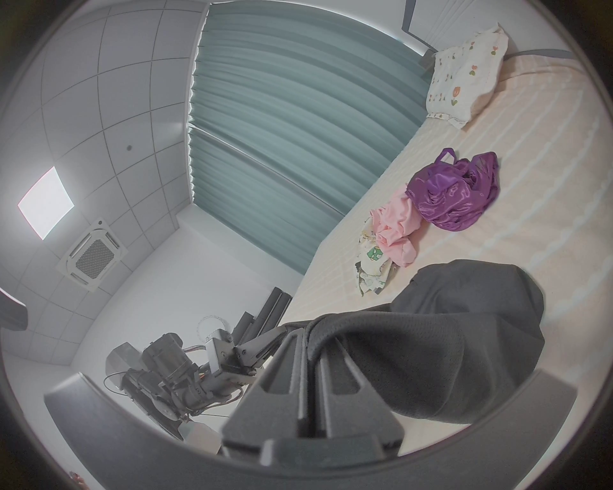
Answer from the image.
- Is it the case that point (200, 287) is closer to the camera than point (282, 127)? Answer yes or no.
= no
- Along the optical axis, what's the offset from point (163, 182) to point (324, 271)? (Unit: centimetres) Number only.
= -95
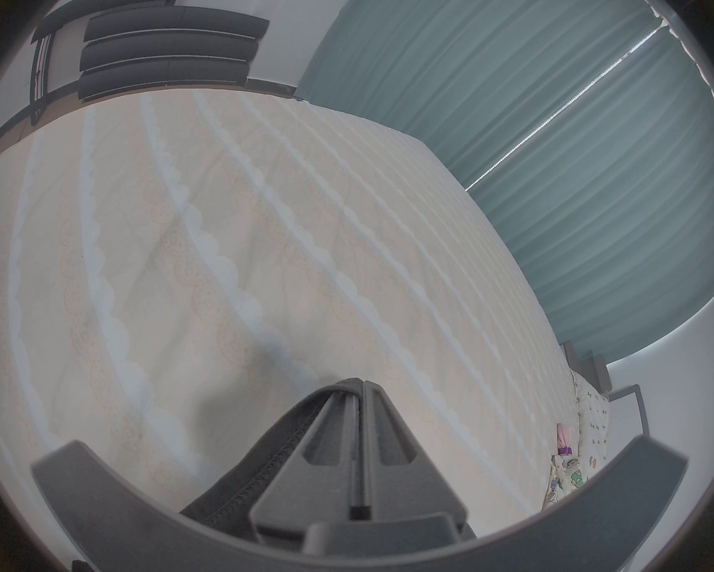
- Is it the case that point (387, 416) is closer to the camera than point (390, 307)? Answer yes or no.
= yes
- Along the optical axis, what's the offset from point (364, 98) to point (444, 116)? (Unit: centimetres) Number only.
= -20
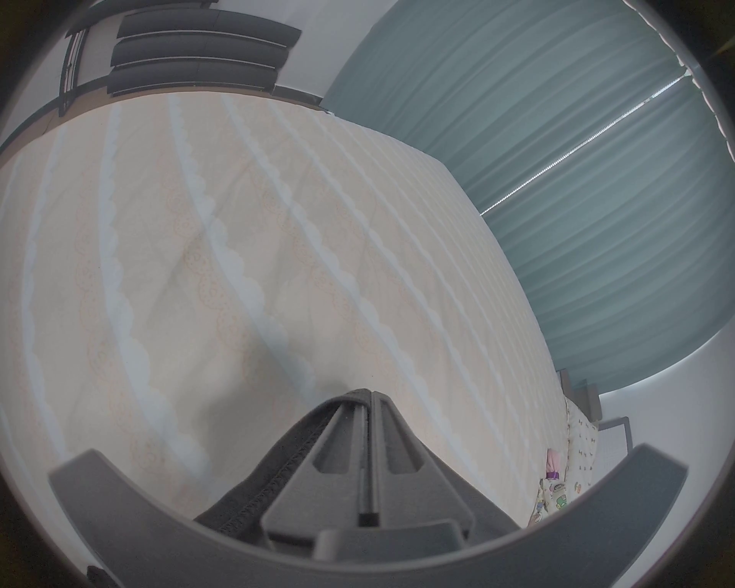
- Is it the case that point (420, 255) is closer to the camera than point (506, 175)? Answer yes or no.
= yes
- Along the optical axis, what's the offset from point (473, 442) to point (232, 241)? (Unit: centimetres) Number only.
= -6
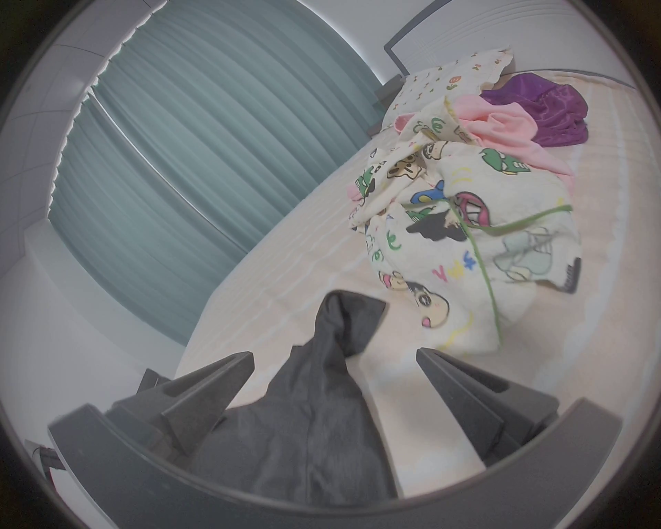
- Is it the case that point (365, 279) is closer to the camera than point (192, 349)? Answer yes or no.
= yes
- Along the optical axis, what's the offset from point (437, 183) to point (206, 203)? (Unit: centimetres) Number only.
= 101
